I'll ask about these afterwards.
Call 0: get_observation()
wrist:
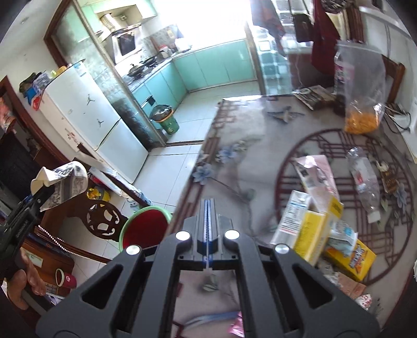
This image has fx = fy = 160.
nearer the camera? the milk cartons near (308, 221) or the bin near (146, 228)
milk cartons
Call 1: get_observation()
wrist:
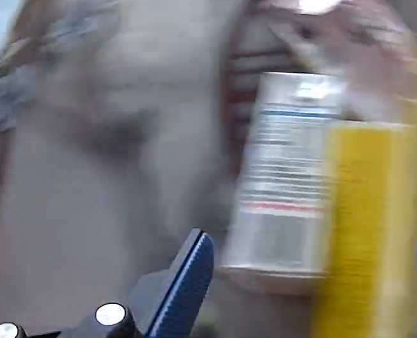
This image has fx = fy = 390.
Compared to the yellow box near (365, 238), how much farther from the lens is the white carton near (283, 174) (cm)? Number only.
2.4
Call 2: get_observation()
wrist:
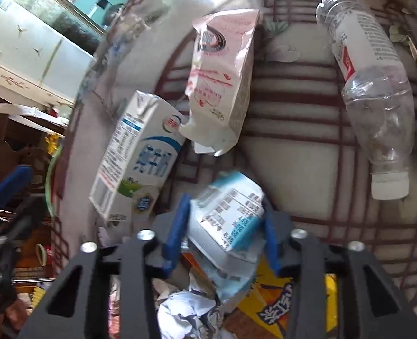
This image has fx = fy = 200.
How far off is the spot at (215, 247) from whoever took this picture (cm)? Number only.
9.1
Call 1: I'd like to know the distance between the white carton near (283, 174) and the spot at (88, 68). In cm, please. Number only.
20.8
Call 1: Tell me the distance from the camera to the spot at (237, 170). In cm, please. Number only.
24.4
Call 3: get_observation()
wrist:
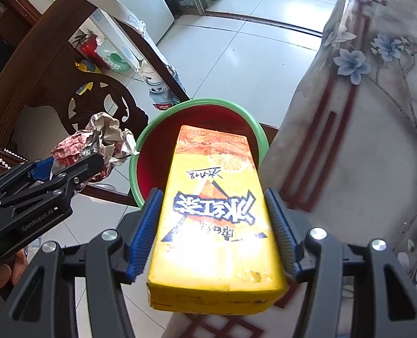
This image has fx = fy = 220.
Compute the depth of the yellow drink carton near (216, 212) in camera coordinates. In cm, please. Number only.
10.7
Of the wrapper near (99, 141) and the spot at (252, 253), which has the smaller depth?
spot at (252, 253)
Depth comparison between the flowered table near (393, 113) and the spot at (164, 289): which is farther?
flowered table near (393, 113)
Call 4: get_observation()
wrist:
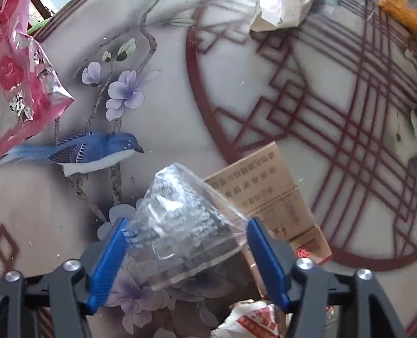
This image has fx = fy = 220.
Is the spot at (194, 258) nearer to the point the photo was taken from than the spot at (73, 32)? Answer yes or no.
Yes.
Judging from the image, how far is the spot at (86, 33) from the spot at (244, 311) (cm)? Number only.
31.4
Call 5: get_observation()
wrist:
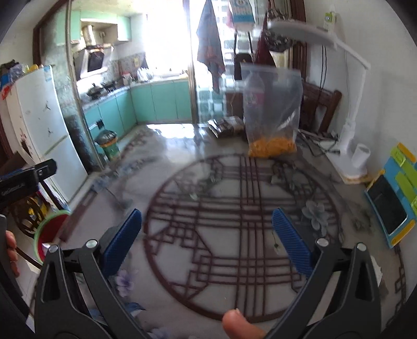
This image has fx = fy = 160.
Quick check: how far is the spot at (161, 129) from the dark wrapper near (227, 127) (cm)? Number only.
28.5
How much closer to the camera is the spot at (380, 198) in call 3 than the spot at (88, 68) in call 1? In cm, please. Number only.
12.4
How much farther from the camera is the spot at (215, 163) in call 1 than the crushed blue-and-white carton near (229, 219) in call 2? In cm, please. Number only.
15.3
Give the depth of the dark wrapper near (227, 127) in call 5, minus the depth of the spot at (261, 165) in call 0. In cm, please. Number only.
16.6
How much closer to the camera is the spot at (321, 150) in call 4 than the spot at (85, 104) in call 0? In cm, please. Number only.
93.9
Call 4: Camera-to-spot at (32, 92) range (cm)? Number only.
11.0
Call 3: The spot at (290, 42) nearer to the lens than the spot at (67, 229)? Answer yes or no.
Yes.
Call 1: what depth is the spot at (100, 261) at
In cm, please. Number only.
23.6
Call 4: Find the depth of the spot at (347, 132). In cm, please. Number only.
16.5
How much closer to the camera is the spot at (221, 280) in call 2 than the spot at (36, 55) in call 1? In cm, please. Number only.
24.1
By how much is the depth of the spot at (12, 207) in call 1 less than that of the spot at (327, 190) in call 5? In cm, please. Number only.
6.1
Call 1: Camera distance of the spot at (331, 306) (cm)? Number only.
15.7
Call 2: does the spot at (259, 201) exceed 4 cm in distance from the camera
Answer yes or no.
Yes.
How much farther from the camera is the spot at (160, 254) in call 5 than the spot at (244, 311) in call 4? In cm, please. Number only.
14.2
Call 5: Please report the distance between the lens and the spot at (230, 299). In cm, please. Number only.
17.4
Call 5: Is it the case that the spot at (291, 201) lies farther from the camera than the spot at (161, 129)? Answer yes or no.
No.
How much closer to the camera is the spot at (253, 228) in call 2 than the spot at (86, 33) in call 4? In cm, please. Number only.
11.0
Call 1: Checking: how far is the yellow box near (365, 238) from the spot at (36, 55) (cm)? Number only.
32.1
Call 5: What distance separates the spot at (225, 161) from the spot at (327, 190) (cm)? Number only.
30.1
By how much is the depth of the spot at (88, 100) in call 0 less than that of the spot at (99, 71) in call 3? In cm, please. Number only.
37.3
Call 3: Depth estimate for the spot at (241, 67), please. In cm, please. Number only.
115.7
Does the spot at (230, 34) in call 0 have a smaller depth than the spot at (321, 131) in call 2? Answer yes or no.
No.
